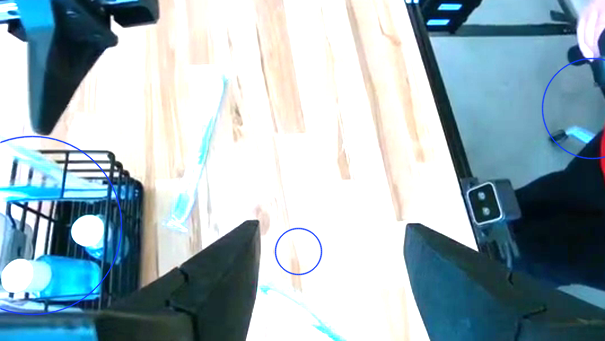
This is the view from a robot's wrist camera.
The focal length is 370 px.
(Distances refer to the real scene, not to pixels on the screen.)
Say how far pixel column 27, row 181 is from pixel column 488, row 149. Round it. 160 centimeters.
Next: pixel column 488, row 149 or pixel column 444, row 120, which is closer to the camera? Pixel column 444, row 120.
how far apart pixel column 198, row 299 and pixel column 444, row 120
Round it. 48 centimeters.
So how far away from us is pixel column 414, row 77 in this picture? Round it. 50 centimeters.
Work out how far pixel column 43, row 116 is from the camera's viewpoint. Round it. 20 centimeters.
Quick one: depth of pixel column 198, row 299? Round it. 6 centimeters.
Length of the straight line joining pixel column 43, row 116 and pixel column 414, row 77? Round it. 43 centimeters.
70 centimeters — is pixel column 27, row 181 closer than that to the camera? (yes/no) Yes.
